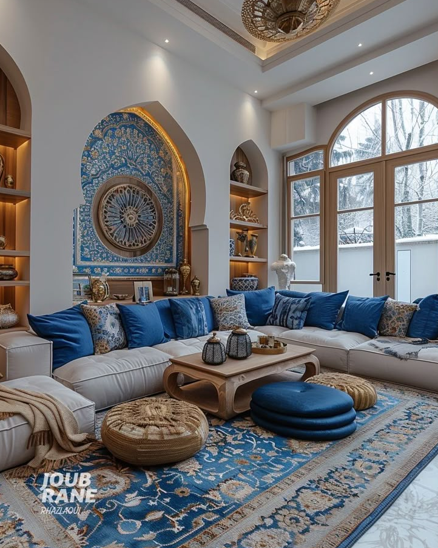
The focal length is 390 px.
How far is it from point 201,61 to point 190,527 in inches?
186

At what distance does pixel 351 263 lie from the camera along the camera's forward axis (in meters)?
5.38

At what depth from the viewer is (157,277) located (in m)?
4.82

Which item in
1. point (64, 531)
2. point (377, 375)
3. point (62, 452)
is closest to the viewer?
point (64, 531)

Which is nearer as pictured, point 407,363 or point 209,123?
point 407,363

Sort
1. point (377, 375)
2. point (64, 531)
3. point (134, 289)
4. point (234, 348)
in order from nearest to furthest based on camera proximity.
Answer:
point (64, 531), point (234, 348), point (377, 375), point (134, 289)

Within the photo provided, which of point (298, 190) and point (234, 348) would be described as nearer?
point (234, 348)

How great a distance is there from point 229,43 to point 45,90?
2.17 metres

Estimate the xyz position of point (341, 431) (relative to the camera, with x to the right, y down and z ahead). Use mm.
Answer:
(753, 963, 2389)

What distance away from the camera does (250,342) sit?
307 cm

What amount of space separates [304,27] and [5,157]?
276cm

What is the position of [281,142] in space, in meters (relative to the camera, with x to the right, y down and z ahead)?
(0.92, -1.94, 5.77)

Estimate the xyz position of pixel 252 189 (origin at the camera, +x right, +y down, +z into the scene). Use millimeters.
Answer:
(489, -1234, 5648)

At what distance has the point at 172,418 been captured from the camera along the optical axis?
217cm

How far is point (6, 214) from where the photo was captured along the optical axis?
3549 millimetres

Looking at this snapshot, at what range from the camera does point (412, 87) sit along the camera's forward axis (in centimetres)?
478

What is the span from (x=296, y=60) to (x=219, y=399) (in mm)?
4041

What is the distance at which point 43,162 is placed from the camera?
3.44 m

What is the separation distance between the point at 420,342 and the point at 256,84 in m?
3.82

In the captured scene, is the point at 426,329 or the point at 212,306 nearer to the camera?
the point at 426,329

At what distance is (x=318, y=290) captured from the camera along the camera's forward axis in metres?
5.77

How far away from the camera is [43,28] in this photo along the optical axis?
3427 millimetres

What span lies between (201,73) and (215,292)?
275 cm
